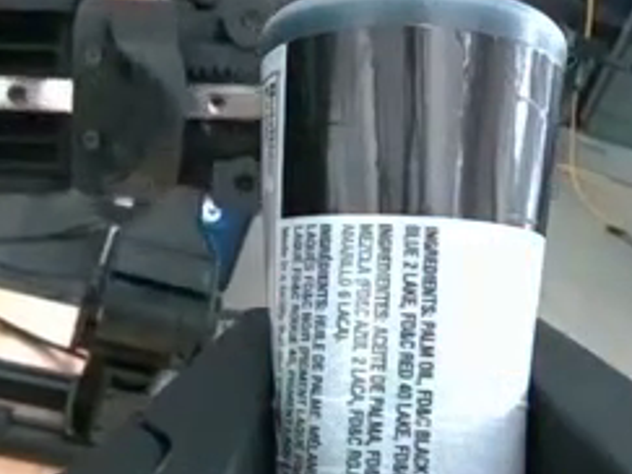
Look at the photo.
The dark can at x=394, y=308 is at a depth of 7.8 cm.
Seen from the camera, the spot at pixel x=368, y=418 lies at a depth of 7.7 cm.
Of the spot at pixel x=620, y=1 and the spot at pixel x=396, y=108, the more distant from the viewpoint is the spot at pixel x=620, y=1.
